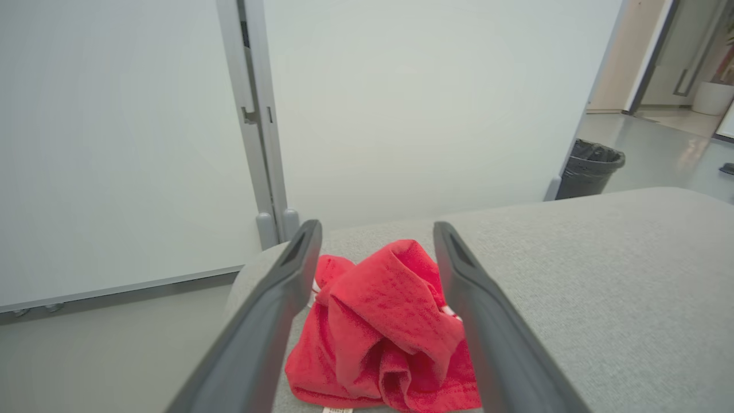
> Next: the spot at (402, 263) or the black bin seen at (591, 166), which is closer to the camera?
The spot at (402, 263)
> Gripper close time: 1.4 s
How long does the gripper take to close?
The gripper close time is 1.4 s.
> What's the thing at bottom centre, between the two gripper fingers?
It's a crumpled red cloth, probably a towel.
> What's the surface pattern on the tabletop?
Fine grey speckles
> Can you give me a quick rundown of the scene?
The gripper is open over a rumpled red cloth on a light grey table. Large whitish panels stand behind the table, with a dark bin past them on the right. Further back there's a shiny floor and what looks like a doorway.
> depth from camera for the pale partition wall seen at (401, 86)
Give it in inches.
~27.4 inches
> Calculate the distance from the black bin seen at (591, 166) to the pale partition wall seen at (401, 86). Give it in inches.
~30.6 inches
